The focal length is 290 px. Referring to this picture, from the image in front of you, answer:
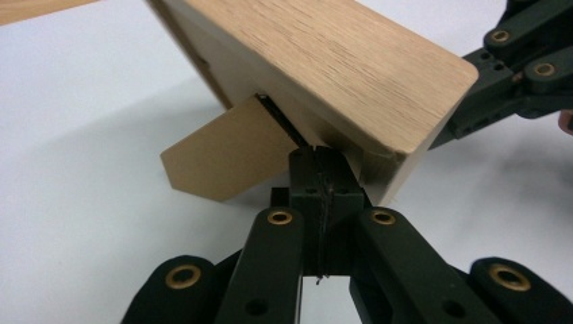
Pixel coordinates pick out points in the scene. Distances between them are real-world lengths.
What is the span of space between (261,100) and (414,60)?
0.174ft

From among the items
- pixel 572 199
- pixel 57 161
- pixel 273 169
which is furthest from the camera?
pixel 572 199

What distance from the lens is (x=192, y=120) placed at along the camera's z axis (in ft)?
0.661

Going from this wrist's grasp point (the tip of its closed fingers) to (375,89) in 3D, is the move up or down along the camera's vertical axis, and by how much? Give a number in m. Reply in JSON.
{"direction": "up", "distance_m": 0.024}

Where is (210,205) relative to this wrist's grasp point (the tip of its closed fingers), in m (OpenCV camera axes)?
(-0.053, 0.017, 0.052)

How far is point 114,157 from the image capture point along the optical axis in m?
0.177

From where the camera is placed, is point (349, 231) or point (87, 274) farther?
point (87, 274)

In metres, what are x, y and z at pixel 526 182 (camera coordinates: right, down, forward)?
(0.164, 0.014, 0.199)

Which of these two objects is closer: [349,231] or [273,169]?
[349,231]

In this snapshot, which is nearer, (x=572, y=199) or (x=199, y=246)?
(x=199, y=246)

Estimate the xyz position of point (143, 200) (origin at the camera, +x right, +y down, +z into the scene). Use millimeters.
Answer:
(-80, 21, 163)

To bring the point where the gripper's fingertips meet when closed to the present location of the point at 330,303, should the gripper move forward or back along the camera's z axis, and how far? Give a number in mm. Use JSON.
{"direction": "forward", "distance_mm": 28}

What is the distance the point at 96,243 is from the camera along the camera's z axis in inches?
5.77

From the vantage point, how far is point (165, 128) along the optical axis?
0.639ft

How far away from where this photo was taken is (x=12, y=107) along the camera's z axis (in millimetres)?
192

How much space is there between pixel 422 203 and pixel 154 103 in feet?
0.629

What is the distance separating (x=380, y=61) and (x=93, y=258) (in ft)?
0.507

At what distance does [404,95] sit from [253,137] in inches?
2.69

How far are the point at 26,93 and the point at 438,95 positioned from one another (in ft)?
0.835

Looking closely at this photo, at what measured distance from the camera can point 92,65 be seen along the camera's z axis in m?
0.224

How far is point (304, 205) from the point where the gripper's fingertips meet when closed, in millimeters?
37

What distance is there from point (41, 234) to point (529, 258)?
0.865ft

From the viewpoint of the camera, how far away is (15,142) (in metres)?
0.177

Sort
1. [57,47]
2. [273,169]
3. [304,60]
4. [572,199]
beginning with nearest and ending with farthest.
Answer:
[304,60] → [273,169] → [572,199] → [57,47]

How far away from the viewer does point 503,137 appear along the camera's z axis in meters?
0.224

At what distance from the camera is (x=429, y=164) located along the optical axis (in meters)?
0.200

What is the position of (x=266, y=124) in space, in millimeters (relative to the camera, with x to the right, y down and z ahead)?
(-7, -14, 110)
